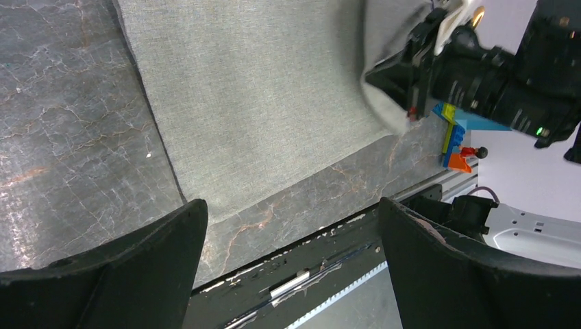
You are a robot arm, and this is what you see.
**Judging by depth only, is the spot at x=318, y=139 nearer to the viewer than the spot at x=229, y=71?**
No

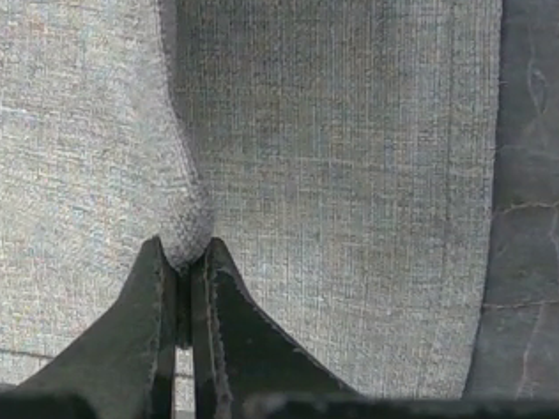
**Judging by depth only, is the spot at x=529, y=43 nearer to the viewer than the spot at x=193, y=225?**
No

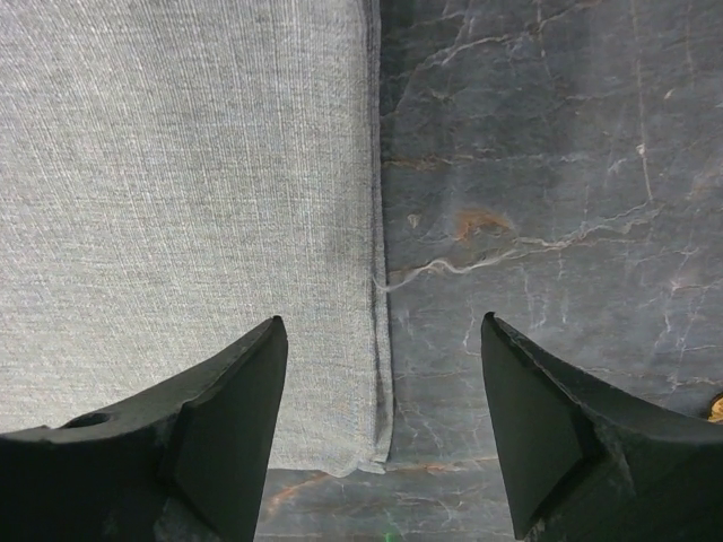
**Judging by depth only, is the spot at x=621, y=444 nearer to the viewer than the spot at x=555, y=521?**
Yes

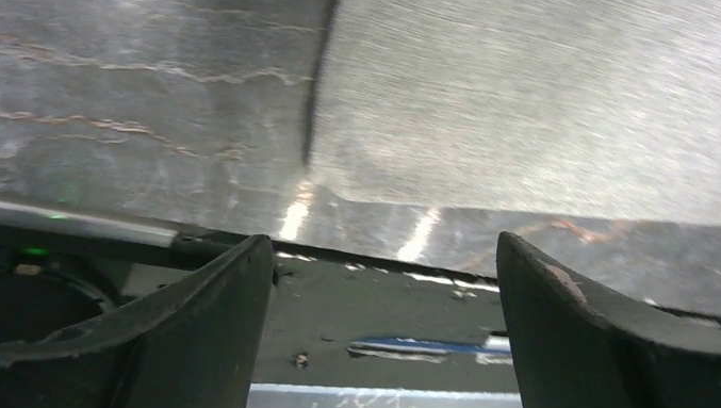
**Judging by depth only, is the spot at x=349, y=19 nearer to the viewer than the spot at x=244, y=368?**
No

